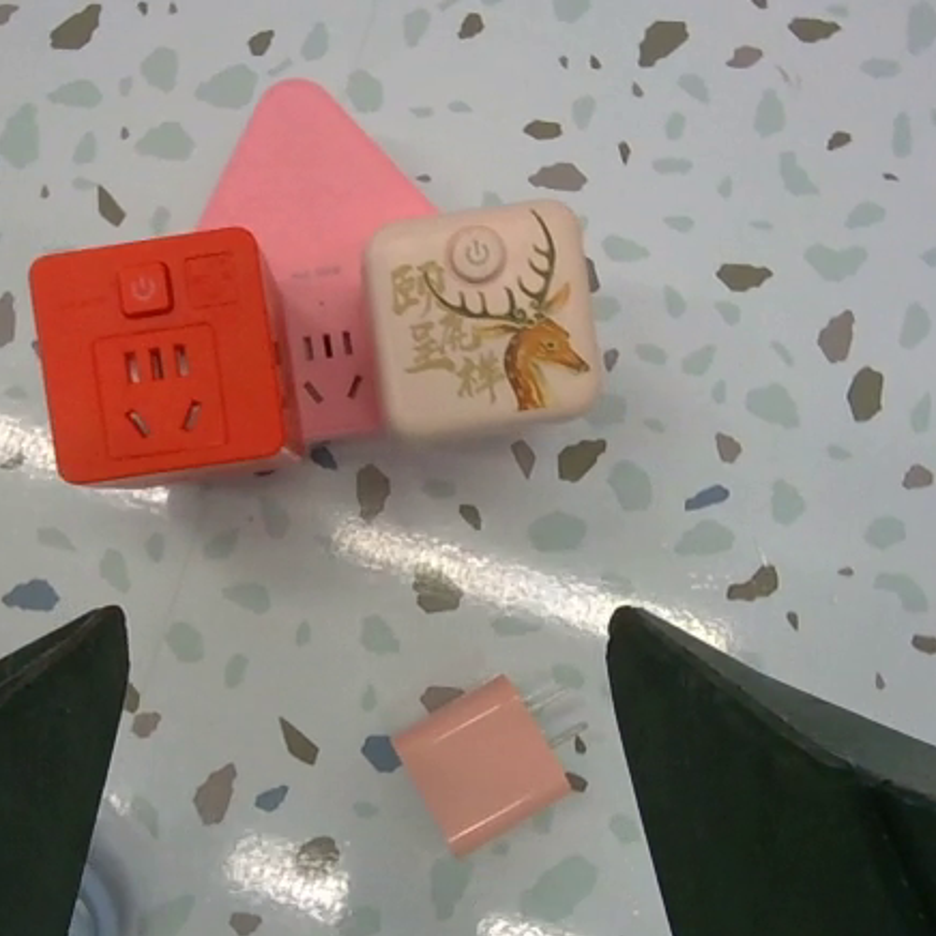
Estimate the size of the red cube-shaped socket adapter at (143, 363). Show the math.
Physical size: about 6.1 cm
Edge pixels: (43, 378), (279, 343)
Size in pixels = sqrt((279 - 43)^2 + (378 - 343)^2) = 239 px
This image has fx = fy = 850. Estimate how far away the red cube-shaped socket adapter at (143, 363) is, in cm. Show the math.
Distance = focal length * physical size / size in pixels = 850 * 6.1 / 239 = 21.7 cm
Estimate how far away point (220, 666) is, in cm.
28.9
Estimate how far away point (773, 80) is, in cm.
32.0
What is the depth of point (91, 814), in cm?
13.1
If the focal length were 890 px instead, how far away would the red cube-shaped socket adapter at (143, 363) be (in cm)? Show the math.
Distance = focal length * physical size / size in pixels = 890 * 6.1 / 239 = 22.7 cm
